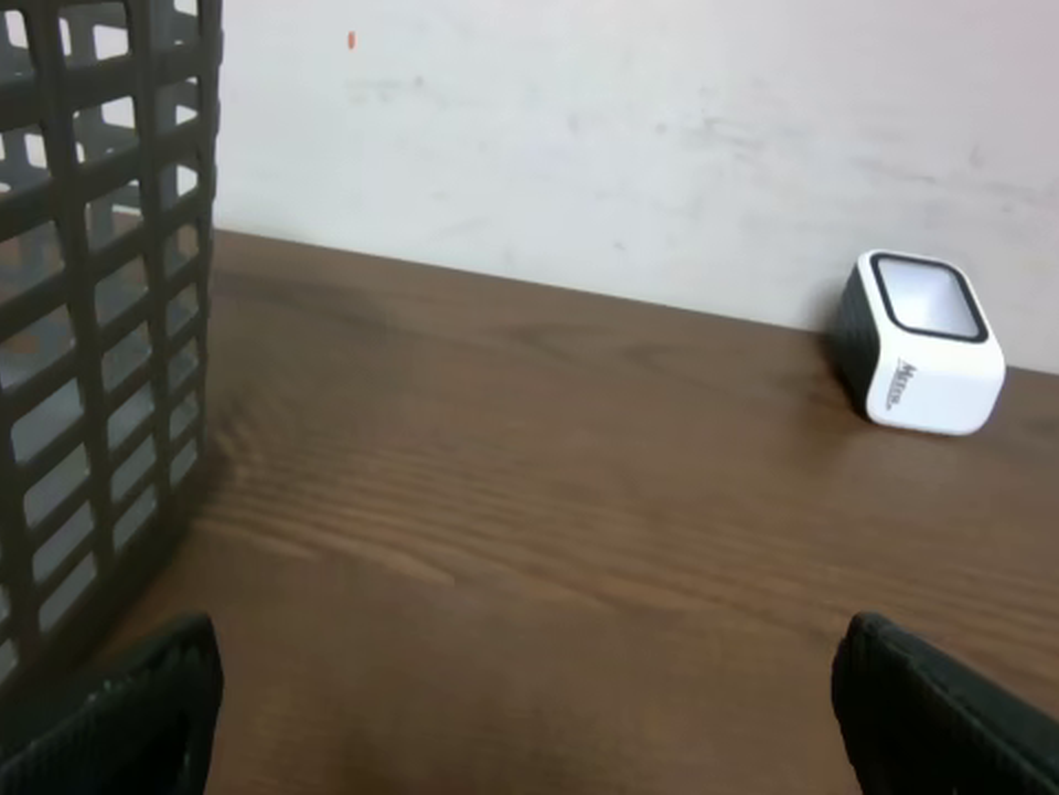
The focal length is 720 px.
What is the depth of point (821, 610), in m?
0.335
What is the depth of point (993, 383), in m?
0.462
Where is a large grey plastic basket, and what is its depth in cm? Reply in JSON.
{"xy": [9, 332], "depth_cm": 16.5}
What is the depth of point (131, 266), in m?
0.214
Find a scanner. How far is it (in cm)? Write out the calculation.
Location: (921, 343)
Opposite edges: (828, 329), (1002, 358)
Apparent span = √((1002 - 828)² + (358 - 329)²) = 176 px
Actual span ≈ 12.1 cm
Depth = focal length × actual span / apparent span = 720 × 12.1 / 176 = 49.5 cm
